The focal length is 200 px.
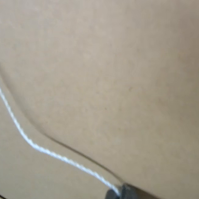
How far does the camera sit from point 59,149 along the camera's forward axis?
0.098m

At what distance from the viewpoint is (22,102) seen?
9.4cm

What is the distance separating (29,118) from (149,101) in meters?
0.059

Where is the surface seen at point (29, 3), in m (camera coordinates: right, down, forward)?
(-0.021, -0.028, 0.063)

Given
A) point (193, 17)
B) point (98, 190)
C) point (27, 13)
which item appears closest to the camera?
point (193, 17)

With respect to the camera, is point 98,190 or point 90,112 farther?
point 98,190

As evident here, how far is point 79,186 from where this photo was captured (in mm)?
107

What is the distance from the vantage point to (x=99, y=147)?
8.4 centimetres

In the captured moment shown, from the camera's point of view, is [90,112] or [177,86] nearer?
[177,86]

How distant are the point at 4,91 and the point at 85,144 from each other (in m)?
0.044

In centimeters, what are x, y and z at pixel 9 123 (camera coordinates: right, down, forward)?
(-4.4, 1.1, 10.9)

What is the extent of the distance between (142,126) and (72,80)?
2.8cm

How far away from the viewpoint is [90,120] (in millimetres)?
78

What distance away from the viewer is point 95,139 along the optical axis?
8.3 centimetres

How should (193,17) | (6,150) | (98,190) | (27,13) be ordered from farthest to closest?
(6,150) > (98,190) > (27,13) > (193,17)

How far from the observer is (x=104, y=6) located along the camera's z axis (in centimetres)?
5.3

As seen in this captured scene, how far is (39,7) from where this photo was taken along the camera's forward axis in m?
0.062

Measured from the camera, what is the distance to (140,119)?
0.067 meters

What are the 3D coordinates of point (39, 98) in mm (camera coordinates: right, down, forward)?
(-24, -1, 87)

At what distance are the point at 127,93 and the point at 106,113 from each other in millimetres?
12

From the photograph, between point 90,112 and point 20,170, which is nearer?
point 90,112

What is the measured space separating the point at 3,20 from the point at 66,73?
1.08 inches
